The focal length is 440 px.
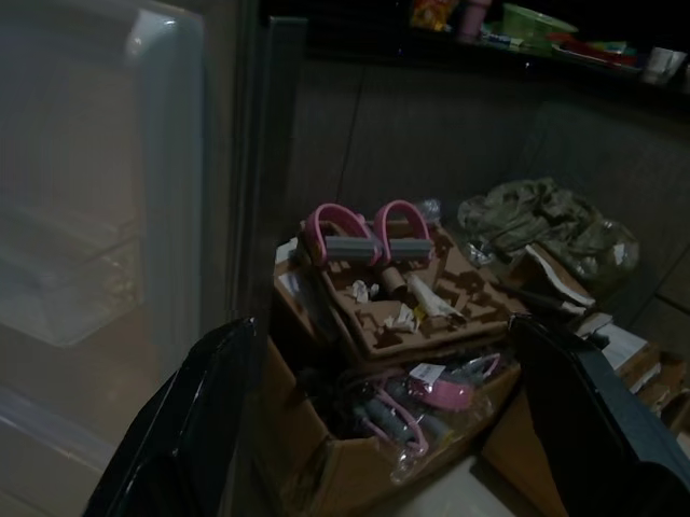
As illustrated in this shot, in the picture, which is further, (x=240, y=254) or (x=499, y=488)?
(x=499, y=488)

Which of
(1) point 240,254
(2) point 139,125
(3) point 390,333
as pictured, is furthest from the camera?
(3) point 390,333

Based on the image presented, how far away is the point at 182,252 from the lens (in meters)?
0.29

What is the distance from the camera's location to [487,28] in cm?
138.6

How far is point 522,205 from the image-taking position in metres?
1.08

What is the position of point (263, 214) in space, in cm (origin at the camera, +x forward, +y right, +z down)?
(30.0, -5.8, -2.7)

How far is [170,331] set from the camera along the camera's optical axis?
325 millimetres

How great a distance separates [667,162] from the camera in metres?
1.08

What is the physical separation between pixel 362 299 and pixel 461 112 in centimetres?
53.6

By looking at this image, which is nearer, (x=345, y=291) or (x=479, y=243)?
(x=345, y=291)

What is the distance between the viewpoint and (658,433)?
2.68 inches

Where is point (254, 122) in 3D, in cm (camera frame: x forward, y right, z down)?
(25.1, -5.3, -7.6)

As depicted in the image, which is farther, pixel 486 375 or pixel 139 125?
pixel 486 375

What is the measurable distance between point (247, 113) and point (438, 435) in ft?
1.92

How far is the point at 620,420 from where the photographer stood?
7.0cm

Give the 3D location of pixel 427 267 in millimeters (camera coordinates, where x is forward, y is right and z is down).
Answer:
(886, 163, 29)

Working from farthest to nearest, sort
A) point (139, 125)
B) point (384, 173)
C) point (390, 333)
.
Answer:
point (384, 173) > point (390, 333) > point (139, 125)

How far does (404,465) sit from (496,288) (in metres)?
0.47

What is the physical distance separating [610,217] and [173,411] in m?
1.37

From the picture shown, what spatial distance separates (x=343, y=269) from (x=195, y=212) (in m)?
0.52

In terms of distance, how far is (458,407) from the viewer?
2.237 ft

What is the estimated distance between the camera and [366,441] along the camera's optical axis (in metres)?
0.65

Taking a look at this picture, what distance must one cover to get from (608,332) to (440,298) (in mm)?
435
